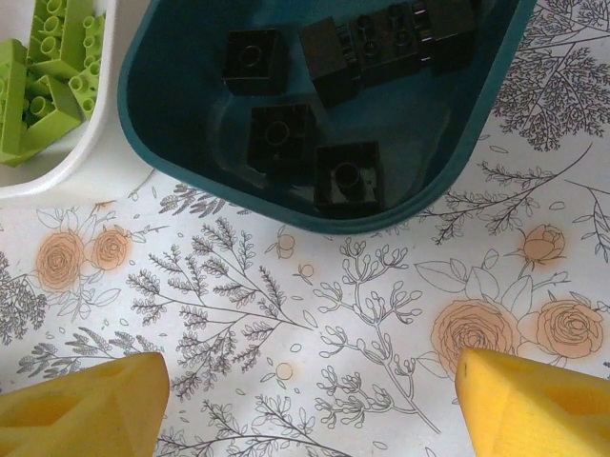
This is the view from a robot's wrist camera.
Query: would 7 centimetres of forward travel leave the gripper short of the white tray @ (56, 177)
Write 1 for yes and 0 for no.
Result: 1
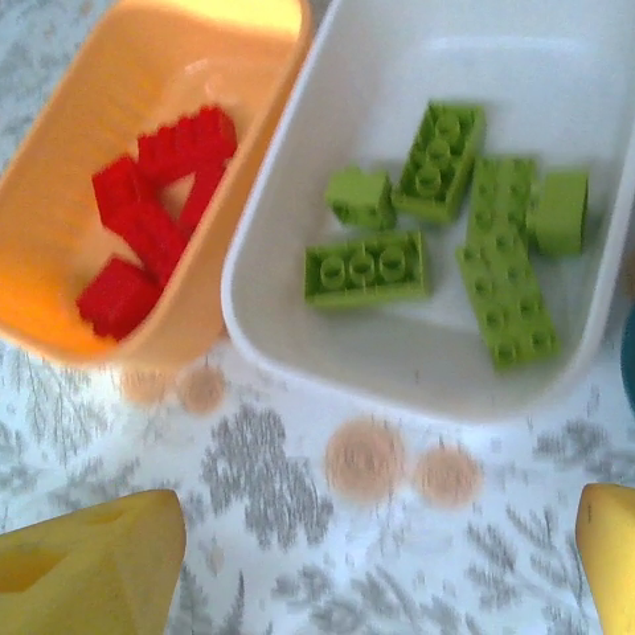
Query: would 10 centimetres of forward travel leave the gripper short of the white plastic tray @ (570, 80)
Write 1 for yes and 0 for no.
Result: 1
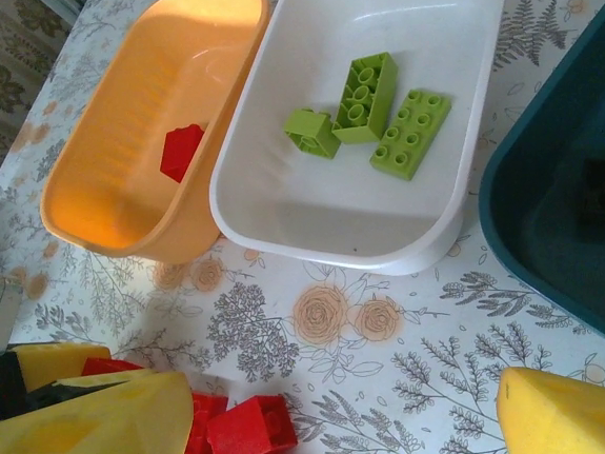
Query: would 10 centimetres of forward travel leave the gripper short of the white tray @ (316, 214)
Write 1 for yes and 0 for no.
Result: 1
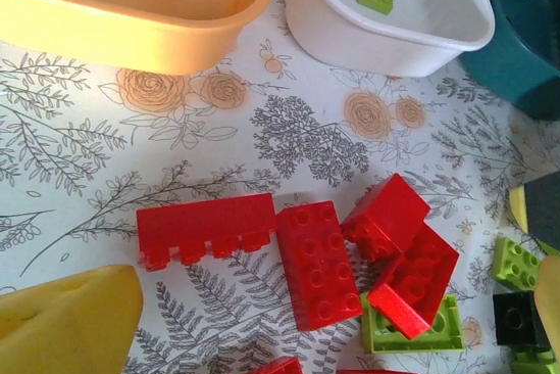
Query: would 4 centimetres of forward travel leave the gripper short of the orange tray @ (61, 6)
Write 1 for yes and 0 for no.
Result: 1
